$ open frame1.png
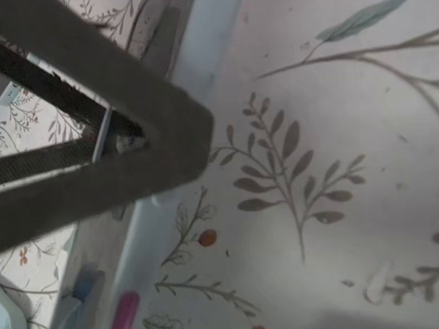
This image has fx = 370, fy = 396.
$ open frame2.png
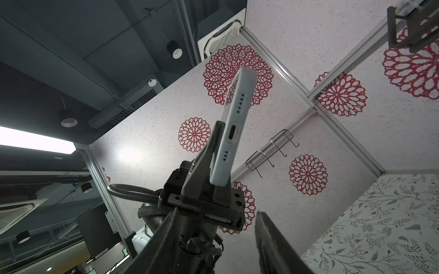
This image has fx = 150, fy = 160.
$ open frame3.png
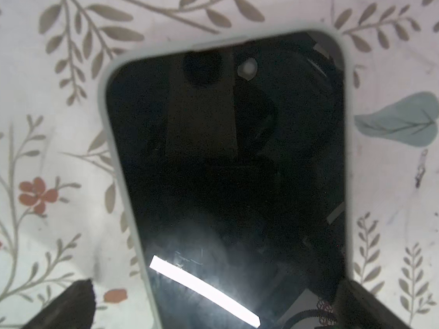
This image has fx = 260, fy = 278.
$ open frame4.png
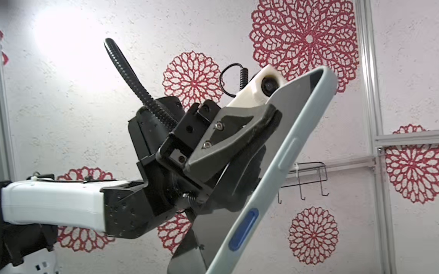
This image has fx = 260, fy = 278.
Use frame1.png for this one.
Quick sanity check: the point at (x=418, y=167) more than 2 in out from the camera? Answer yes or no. Yes.
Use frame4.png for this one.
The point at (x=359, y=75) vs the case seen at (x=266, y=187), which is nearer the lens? The nearer one is the case seen at (x=266, y=187).
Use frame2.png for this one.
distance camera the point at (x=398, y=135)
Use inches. Roughly 21.4 in.
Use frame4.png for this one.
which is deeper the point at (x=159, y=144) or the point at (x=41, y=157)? My answer is the point at (x=41, y=157).
